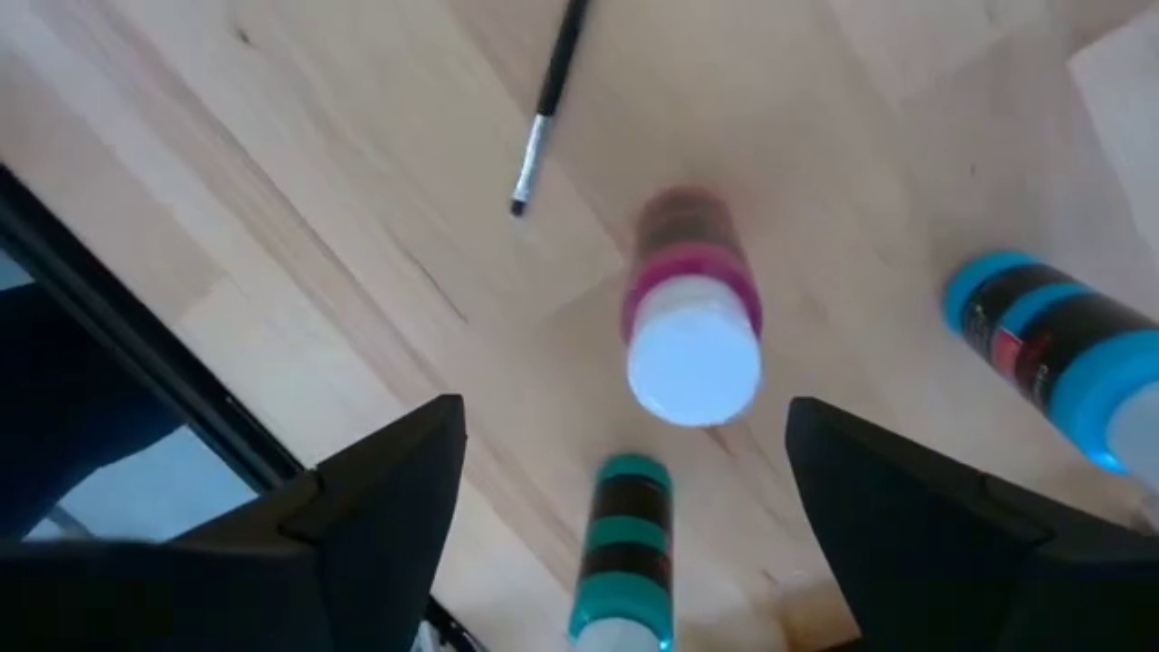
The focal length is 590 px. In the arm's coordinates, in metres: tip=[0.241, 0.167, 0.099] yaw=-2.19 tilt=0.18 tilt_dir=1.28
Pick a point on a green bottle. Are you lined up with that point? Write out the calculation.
Green bottle: pixel (627, 542)
Where the gripper would land: (638, 388)
Gap right in the image ≈ -0.004 m
Gap up in the image ≈ -0.091 m
Image right, in the arm's axes = (cos(yaw), sin(yaw)) = (cos(-2.19), sin(-2.19)) = (-0.580, -0.814)
Image up, in the arm's axes = (-sin(yaw), cos(yaw)) = (0.814, -0.580)
Move = gap right × image right + gap up × image up = -0.004 × (-0.580, -0.814) + (-0.091) × (0.814, -0.580) = (-0.072, 0.056) m
New position = tip + move = (0.241, 0.167) + (-0.072, 0.056) = (0.169, 0.223) m
Distance to move = √((-0.072)² + 0.056²) = 0.091 m
Lined up (within 0.02 m)? 0.091 ≥ 0.02, so no
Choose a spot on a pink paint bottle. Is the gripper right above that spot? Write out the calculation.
Pink paint bottle: pixel (694, 326)
Where the gripper would land: (638, 388)
Gap right in the image ≈ 0.010 m
Gap up in the image ≈ 0.013 m
Image right, in the arm's axes = (cos(yaw), sin(yaw)) = (cos(-2.19), sin(-2.19)) = (-0.580, -0.814)
Image up, in the arm's axes = (-sin(yaw), cos(yaw)) = (0.814, -0.580)
Move = gap right × image right + gap up × image up = 0.010 × (-0.580, -0.814) + 0.013 × (0.814, -0.580) = (0.005, -0.016) m
New position = tip + move = (0.241, 0.167) + (0.005, -0.016) = (0.246, 0.151) m
Distance to move = √(0.005² + (-0.016)²) = 0.017 m
Lined up (within 0.02 m)? 0.017 < 0.02, so yes
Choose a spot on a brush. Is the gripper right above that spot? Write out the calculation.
Brush: pixel (549, 100)
Where the gripper would land: (638, 388)
Gap right in the image ≈ -0.038 m
Gap up in the image ≈ 0.049 m
Image right, in the arm's axes = (cos(yaw), sin(yaw)) = (cos(-2.19), sin(-2.19)) = (-0.580, -0.814)
Image up, in the arm's axes = (-sin(yaw), cos(yaw)) = (0.814, -0.580)
Move = gap right × image right + gap up × image up = -0.038 × (-0.580, -0.814) + 0.049 × (0.814, -0.580) = (0.062, 0.003) m
New position = tip + move = (0.241, 0.167) + (0.062, 0.003) = (0.303, 0.170) m
Distance to move = √(0.062² + 0.003²) = 0.062 m
Lined up (within 0.02 m)? 0.062 ≥ 0.02, so no
